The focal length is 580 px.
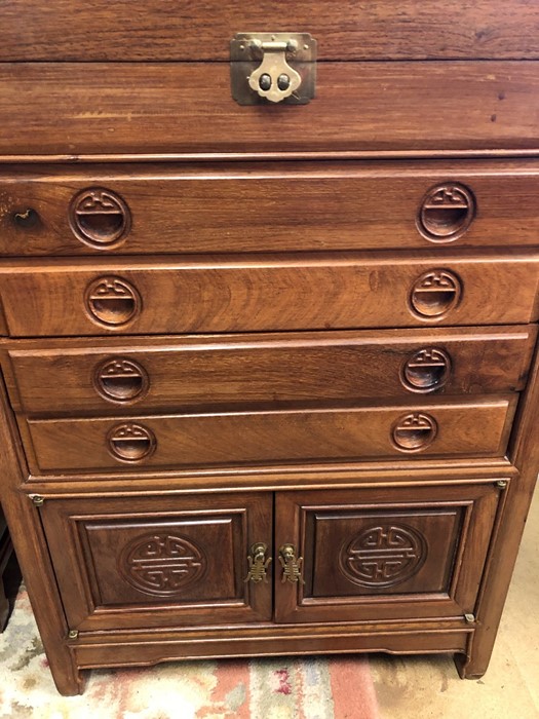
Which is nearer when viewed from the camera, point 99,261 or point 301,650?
point 99,261

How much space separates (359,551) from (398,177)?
1.88 feet

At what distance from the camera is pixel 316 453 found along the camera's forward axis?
2.66 feet

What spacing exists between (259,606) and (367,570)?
7.4 inches

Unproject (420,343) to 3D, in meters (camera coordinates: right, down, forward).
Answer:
(0.19, -0.02, 0.74)

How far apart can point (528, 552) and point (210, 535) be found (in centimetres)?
79

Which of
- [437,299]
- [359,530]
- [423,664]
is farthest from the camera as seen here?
[423,664]

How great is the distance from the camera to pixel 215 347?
0.73 m

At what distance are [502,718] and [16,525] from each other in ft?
2.78

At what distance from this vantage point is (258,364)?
0.74 m

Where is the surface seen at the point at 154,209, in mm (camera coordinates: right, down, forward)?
(-130, -171, 656)

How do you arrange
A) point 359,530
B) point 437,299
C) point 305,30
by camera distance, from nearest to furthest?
point 305,30 → point 437,299 → point 359,530

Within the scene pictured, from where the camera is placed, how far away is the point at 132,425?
0.78 m

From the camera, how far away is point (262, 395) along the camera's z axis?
2.49 ft

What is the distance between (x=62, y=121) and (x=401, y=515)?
70 cm

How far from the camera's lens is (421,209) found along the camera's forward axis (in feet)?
2.22

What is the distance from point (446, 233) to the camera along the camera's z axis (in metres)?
0.69

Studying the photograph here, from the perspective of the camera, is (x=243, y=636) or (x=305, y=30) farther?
(x=243, y=636)

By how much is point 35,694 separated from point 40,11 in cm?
104

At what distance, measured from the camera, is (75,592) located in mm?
906

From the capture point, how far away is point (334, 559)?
917 mm

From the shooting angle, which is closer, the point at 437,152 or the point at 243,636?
the point at 437,152

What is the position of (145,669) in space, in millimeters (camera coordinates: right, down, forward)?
(-224, 559, 1043)
